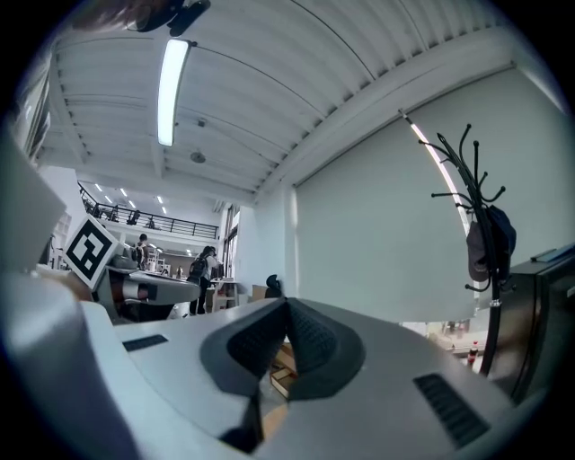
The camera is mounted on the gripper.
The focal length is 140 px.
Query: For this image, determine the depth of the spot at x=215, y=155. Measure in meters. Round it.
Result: 1.87 meters
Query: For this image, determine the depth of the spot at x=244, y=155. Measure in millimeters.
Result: 1953 millimeters
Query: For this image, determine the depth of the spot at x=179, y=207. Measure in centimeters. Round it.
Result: 528 centimeters
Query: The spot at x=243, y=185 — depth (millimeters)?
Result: 2688 millimeters
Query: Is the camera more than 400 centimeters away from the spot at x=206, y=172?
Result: No
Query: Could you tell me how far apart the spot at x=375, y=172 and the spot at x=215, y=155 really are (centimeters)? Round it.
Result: 227 centimeters
